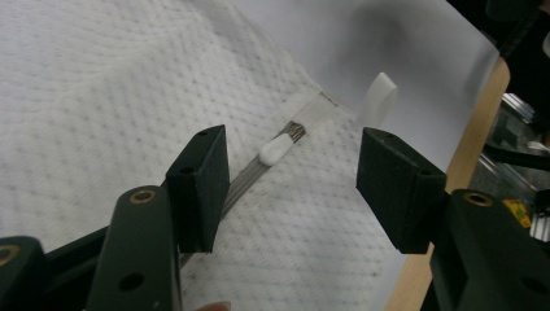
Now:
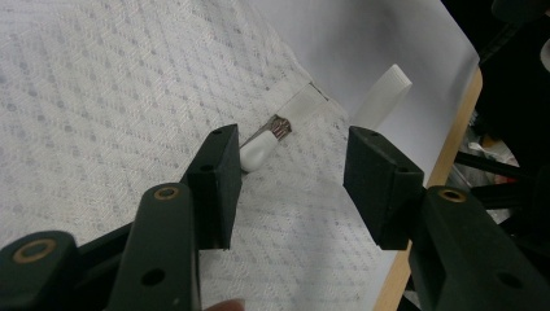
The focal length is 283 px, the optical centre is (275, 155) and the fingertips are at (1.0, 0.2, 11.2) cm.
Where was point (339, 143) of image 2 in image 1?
[346, 141]
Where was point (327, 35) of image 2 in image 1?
[336, 52]
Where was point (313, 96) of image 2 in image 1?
[323, 103]
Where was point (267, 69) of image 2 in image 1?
[283, 85]
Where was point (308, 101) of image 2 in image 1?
[319, 108]
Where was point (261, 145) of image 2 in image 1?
[278, 146]
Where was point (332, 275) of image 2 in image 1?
[345, 267]
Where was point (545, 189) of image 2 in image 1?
out of view
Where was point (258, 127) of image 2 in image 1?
[277, 132]
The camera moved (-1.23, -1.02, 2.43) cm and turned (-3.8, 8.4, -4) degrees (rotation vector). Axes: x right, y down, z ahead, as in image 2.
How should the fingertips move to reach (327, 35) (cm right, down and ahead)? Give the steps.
In image 1: (336, 52)
Lens distortion: small
Corrected for the turn = (336, 52) rotated by (3.8, -8.4, 4) degrees = (302, 36)
Parallax in x = 302 - 327 = -25 px
Pixels from centre = 302 - 275 = 27 px
Depth = (focal length * move right - pixels from centre * move ahead) / parallax = (283 * (-1.23) - 27 * 2.43) / (-25) = (-348.09 - 65.61) / (-25) = -413.7 / (-25) = 16.5 cm
Right of the camera = (x - centre x) * depth / focal length = (327 - 275) * 16.5 / 283 = 3.0 cm
Down from the camera = (y - centre y) * depth / focal length = (35 - 155) * 16.5 / 283 = -7.0 cm
From the fingertips = (right, down, depth) - fingertips = (3.0, -7.0, 16.5) - (1.0, 0.2, 11.2) = (2.0, -7.2, 5.3) cm
Would closing now pinch that exact spot? no
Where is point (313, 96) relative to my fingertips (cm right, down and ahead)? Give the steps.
In image 1: (323, 103)
Lens distortion: small
Corrected for the turn = (323, 103) rotated by (3.8, -8.4, 4) degrees = (286, 86)
Parallax in x = 286 - 313 = -27 px
Pixels from centre = 286 - 275 = 11 px
Depth = (focal length * move right - pixels from centre * move ahead) / parallax = (283 * (-1.23) - 11 * 2.43) / (-27) = (-348.09 - 26.73) / (-27) = -374.82 / (-27) = 13.9 cm
Right of the camera = (x - centre x) * depth / focal length = (313 - 275) * 13.9 / 283 = 1.9 cm
Down from the camera = (y - centre y) * depth / focal length = (96 - 155) * 13.9 / 283 = -2.9 cm
From the fingertips = (right, down, depth) - fingertips = (1.9, -2.9, 13.9) - (1.0, 0.2, 11.2) = (0.9, -3.1, 2.7) cm
Would closing now pinch that exact spot? no
